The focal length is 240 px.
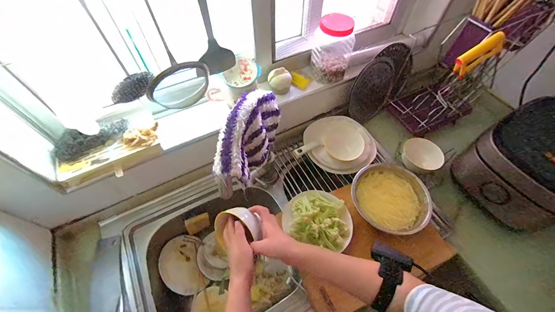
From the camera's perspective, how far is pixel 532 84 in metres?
0.76

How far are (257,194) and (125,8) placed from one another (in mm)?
546

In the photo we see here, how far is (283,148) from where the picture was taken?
0.80m

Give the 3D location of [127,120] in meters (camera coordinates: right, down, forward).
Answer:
(-0.364, -0.085, 0.592)

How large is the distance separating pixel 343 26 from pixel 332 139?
0.30m

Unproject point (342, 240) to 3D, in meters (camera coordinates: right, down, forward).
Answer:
(0.157, 0.204, 0.593)

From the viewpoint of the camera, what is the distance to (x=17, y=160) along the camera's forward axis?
1.469 feet

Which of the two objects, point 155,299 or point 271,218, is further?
point 155,299

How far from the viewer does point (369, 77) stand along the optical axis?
80.4 cm

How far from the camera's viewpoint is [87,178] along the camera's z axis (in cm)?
54.5

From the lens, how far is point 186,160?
724 millimetres

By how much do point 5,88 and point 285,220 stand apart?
62.0cm

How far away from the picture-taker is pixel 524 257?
0.65 m

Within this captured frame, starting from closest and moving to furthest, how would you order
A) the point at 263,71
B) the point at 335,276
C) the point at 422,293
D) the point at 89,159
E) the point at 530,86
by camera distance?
1. the point at 422,293
2. the point at 335,276
3. the point at 89,159
4. the point at 263,71
5. the point at 530,86

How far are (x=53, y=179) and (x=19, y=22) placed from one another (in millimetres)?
294

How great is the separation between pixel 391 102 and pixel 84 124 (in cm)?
84.0

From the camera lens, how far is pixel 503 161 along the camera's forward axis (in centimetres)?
56.2

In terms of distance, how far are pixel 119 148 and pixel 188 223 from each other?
0.932 ft

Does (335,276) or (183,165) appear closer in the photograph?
(335,276)

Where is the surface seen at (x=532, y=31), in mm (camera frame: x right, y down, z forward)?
(642, -314, 616)

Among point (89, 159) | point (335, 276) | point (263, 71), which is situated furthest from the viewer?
point (263, 71)

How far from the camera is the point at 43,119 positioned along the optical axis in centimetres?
52.2

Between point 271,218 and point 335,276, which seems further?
point 271,218
